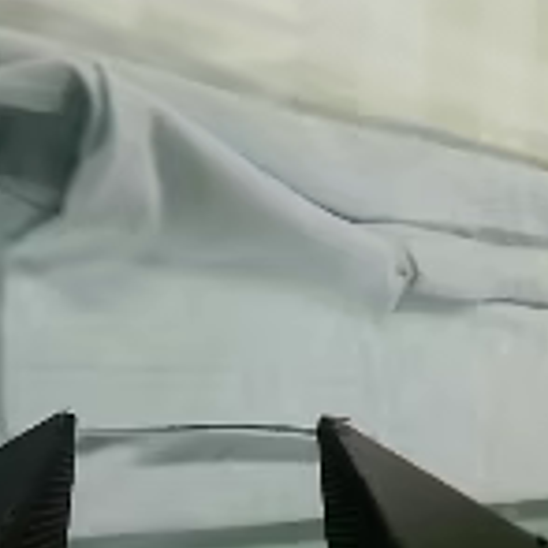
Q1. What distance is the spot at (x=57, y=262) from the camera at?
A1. 12.5 inches from the camera.

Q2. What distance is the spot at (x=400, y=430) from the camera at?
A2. 16.5 inches from the camera.

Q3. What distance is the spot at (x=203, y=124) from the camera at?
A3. 14.1 inches from the camera.

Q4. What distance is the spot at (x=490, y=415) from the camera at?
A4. 18.0 inches from the camera.

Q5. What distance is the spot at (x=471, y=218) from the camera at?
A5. 17.9 inches from the camera.

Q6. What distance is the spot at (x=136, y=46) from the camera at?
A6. 13.4 inches from the camera.

